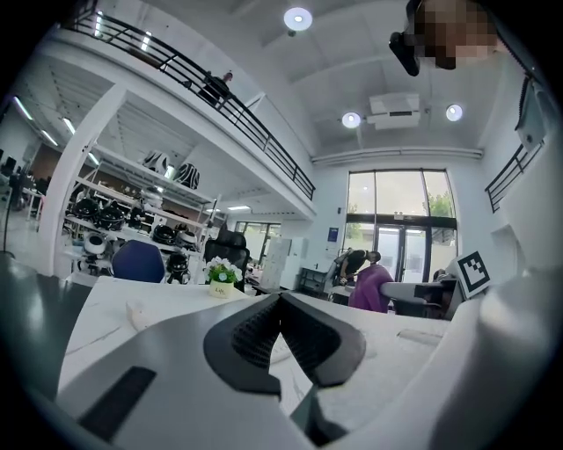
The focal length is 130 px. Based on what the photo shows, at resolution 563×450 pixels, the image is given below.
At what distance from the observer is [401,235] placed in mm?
3013

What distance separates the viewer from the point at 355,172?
4190mm

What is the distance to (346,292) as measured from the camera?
1.377m

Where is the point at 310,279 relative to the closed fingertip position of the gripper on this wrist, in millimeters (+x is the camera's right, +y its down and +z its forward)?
(922, 1535, 3622)

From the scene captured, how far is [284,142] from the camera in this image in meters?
3.401

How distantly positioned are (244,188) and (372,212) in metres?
3.878

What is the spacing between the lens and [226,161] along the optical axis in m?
2.092

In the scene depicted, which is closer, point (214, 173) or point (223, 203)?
point (214, 173)

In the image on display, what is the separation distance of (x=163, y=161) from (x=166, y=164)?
3.02 inches

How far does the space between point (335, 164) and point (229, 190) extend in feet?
12.675

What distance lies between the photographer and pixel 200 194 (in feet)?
5.711

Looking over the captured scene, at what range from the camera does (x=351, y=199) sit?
4019mm

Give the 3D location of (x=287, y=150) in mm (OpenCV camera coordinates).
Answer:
(219, -2177, 3505)

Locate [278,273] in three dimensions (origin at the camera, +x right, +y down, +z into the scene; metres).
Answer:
(-0.036, 1.487, 4.034)

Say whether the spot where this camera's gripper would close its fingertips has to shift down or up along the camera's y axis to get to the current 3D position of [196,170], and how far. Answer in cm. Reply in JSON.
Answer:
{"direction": "up", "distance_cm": 88.0}

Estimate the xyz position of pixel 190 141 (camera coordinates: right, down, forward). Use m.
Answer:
(-1.680, -1.602, 1.985)

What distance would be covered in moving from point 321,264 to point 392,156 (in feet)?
13.838

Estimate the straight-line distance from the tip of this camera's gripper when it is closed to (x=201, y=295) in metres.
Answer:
0.624

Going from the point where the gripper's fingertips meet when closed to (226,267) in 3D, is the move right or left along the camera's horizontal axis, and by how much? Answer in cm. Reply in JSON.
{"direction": "left", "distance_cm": 26.3}

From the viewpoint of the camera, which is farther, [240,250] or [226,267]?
[240,250]

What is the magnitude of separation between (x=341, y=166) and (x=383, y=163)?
147.0cm

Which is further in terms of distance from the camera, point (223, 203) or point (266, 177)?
point (223, 203)

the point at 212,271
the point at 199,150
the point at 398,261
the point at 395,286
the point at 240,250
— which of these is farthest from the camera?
the point at 398,261

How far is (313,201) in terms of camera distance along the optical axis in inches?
176.96

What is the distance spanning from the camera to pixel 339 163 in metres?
4.354

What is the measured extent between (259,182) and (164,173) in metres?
1.698

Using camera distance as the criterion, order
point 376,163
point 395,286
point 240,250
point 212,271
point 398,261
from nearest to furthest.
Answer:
point 395,286 < point 212,271 < point 240,250 < point 398,261 < point 376,163
